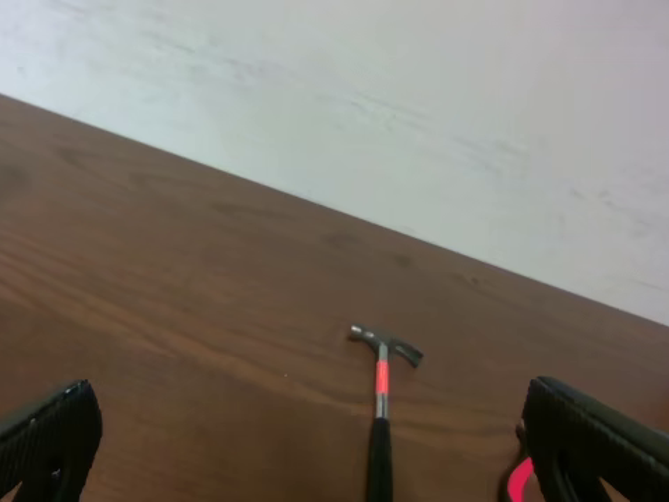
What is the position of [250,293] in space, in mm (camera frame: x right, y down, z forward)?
(-76, 38, 404)

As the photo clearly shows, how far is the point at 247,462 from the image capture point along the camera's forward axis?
0.874 ft

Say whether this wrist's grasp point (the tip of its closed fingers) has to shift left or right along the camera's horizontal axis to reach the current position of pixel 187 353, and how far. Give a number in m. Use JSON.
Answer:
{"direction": "left", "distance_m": 0.100}

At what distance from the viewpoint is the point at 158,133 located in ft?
1.94

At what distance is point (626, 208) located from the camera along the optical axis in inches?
23.01

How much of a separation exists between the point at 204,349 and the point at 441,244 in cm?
39.3

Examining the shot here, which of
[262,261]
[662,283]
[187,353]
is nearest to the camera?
[187,353]

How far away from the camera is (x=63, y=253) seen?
36.4cm

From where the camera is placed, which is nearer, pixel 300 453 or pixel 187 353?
pixel 300 453

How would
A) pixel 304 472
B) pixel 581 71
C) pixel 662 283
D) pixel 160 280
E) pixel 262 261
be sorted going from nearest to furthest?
1. pixel 304 472
2. pixel 160 280
3. pixel 262 261
4. pixel 581 71
5. pixel 662 283

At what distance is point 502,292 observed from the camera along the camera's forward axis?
0.58 metres

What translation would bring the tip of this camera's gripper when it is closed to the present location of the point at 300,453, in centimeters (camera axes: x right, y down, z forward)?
(-1.5, 9.4, 19.0)

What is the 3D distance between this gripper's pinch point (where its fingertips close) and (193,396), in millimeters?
224

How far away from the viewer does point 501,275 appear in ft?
2.03

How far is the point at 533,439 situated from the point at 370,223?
0.53m

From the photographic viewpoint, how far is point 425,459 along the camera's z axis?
315mm

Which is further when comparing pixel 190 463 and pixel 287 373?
pixel 287 373

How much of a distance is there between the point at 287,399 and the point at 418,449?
0.321 feet

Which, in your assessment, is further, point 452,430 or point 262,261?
point 262,261

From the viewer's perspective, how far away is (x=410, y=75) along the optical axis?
531 mm

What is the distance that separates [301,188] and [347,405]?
0.34 meters

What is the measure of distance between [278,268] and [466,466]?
239 millimetres

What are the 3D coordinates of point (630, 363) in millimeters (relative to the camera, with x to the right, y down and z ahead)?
(332, 126, 530)

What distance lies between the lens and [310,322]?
1.306 feet

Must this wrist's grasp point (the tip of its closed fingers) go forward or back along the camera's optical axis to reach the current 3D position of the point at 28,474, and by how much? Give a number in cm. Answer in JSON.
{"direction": "back", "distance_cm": 2.4}

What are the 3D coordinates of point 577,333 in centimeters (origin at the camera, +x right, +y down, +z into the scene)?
(28.5, 9.8, 55.1)

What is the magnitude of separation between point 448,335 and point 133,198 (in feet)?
1.17
